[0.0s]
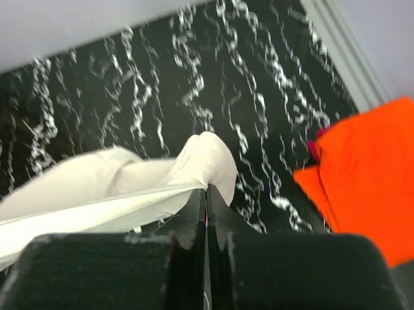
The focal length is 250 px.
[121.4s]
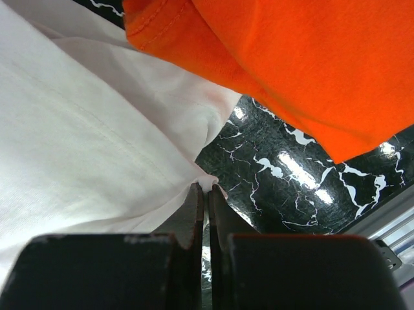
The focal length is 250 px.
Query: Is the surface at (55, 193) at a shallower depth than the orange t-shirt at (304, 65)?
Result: No.
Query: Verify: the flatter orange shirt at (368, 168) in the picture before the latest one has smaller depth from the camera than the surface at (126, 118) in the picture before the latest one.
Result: Yes.
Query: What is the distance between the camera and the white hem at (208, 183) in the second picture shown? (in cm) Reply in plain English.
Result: 14.4 cm from the camera.
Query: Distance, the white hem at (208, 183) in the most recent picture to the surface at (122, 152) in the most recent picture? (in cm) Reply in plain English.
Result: Roughly 5.4 cm.
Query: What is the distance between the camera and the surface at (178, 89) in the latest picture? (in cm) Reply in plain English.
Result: The camera is 14.2 cm from the surface at (178, 89) in the latest picture.
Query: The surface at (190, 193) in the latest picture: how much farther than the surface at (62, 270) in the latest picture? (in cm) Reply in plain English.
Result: About 9.6 cm.
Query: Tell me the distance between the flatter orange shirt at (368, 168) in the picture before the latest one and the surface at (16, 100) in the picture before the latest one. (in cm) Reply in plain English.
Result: roughly 70.5 cm
